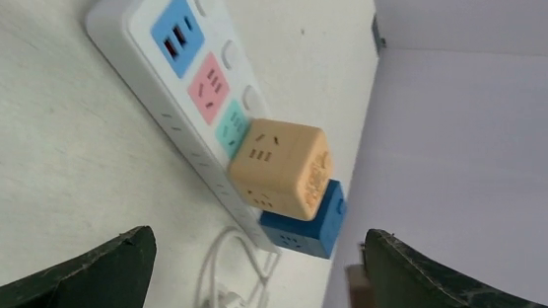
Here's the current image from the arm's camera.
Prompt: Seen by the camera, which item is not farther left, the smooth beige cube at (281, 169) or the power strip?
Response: the smooth beige cube

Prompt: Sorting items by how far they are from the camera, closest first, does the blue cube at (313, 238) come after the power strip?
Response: yes

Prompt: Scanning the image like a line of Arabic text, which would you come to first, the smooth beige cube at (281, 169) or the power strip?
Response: the smooth beige cube

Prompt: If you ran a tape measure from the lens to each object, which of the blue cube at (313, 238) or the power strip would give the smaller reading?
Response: the power strip

